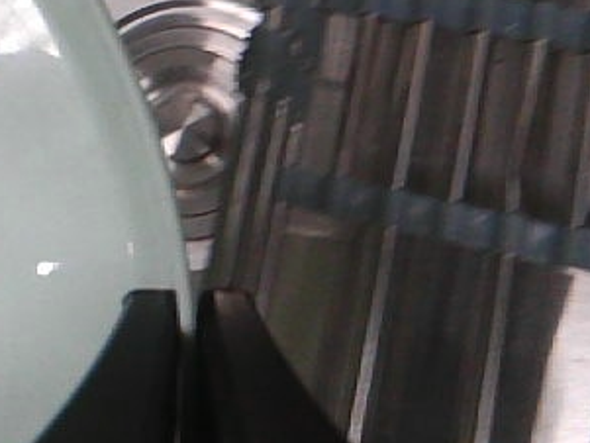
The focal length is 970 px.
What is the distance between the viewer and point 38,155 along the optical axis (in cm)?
13.9

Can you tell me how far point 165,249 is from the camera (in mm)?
130

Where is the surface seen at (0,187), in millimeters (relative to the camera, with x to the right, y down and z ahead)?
(-43, -5, 140)

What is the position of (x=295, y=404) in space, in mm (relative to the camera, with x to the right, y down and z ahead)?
(0, 17, 92)

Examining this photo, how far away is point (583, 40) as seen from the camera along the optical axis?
14.42 inches

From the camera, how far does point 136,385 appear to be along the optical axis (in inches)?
3.65

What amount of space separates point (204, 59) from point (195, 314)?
1.237 ft

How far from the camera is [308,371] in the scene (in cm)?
41.3

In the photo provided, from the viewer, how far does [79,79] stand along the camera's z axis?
0.14m

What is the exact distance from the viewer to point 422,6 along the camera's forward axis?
317 mm

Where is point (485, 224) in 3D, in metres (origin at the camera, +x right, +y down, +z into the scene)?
(0.062, 0.001, 0.330)

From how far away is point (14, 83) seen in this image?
0.455ft

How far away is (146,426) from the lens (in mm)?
86

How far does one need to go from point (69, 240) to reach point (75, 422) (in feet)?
0.18
